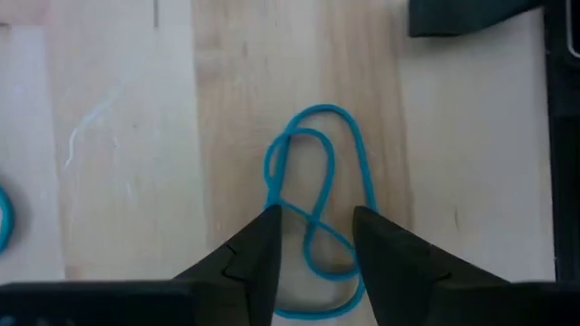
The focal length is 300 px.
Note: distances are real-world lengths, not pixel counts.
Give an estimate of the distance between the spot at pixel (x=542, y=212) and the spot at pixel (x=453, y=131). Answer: Approximately 4.3 centimeters
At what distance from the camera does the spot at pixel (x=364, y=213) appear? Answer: Approximately 9.1 centimeters
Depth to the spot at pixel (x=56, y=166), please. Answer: Approximately 8.1 centimeters
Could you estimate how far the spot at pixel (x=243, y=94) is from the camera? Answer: Approximately 8.6 centimeters
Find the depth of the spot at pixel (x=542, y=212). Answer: Approximately 10.0 centimeters
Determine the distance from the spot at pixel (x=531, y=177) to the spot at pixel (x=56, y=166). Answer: Approximately 14.5 centimeters
